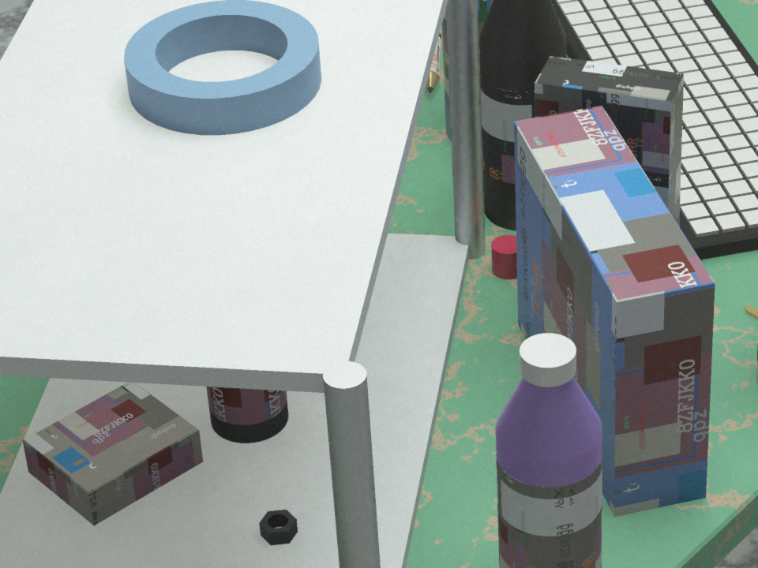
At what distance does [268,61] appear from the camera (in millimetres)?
1328

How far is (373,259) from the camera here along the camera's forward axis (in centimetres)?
116.0

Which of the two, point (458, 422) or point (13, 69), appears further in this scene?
point (458, 422)

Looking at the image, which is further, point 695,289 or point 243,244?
point 695,289

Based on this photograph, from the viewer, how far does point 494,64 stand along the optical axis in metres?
1.530

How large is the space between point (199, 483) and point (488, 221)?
0.342 meters

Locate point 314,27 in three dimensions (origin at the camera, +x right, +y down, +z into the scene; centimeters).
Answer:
(-3.9, -15.4, 135.8)

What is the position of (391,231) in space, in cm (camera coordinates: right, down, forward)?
(0.9, -3.7, 161.0)

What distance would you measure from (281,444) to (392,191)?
256 mm

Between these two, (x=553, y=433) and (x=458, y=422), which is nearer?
(x=553, y=433)

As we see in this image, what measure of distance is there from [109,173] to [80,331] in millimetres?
143

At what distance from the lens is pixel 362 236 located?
3.865ft

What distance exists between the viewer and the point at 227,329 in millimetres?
1119

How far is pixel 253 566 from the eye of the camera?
51.97 inches

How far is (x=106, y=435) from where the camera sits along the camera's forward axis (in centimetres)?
138.1

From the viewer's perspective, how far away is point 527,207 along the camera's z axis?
142.4 cm

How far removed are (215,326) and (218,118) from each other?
0.178 metres
